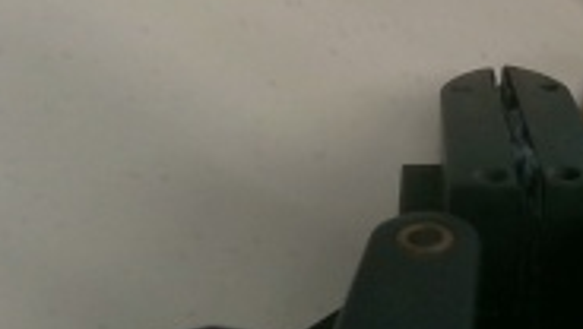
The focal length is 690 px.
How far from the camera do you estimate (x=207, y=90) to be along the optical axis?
0.387ft

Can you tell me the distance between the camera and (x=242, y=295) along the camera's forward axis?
0.387ft

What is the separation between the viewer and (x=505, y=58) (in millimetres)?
111

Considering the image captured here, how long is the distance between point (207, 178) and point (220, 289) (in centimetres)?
1.8

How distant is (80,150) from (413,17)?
0.191ft

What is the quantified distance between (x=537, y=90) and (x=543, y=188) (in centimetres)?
3.8

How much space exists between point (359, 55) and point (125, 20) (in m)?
0.039

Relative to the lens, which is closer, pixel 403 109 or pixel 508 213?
pixel 508 213

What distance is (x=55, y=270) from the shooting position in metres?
0.122

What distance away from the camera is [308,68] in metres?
0.116

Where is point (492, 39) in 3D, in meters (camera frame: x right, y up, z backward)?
(0.034, 0.021, -0.111)

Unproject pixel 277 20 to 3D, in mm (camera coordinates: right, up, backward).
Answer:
(-2, 24, -116)

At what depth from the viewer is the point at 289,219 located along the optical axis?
0.382 feet

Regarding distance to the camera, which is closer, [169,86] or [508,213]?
[508,213]

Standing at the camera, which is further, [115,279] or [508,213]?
[115,279]

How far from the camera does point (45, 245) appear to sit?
0.400 feet

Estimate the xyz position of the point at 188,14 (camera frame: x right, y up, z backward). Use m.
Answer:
(-0.017, 0.025, -0.118)

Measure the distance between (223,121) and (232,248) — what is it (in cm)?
2.1

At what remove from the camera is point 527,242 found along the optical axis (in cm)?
7.6

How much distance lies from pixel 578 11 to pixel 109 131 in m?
0.081

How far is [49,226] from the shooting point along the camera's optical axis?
0.122m
